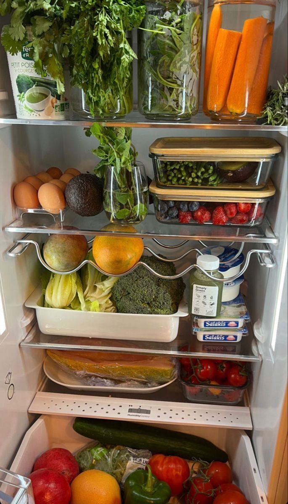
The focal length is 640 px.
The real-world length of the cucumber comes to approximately 0.29 m.
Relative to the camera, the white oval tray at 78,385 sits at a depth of 1.22 m.
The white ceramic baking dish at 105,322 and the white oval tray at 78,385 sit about 0.15 m from each other.
